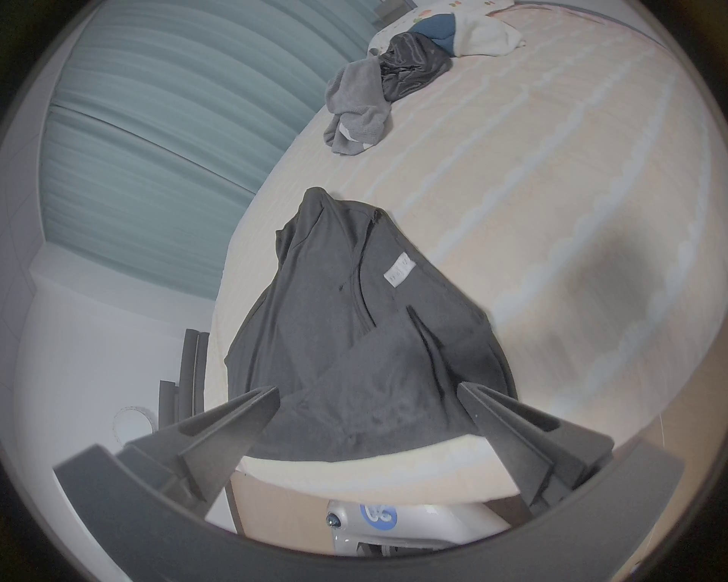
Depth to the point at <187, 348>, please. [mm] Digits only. 1655
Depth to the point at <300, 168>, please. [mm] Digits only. 567
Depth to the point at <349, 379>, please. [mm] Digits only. 189
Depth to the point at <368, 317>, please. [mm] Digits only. 197
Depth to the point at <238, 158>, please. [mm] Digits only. 1120
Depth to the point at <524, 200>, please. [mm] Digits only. 125
